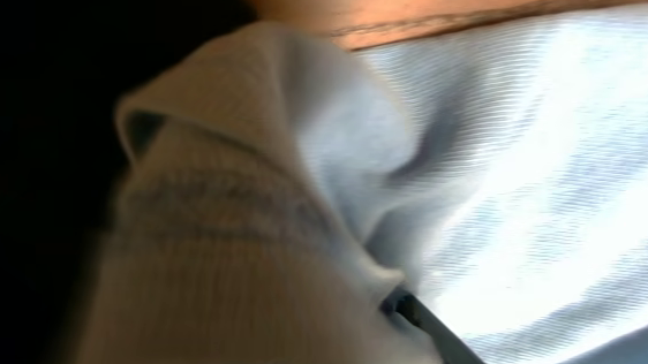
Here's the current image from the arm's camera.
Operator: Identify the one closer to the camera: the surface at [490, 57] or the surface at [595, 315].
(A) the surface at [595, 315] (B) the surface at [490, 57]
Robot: B
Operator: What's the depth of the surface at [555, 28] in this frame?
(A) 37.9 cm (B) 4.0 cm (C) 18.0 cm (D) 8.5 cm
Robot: D
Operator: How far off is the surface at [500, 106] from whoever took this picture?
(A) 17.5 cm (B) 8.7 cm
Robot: B
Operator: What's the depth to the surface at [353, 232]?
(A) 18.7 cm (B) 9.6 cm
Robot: B
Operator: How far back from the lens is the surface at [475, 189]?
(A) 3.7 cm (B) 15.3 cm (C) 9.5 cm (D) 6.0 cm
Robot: C
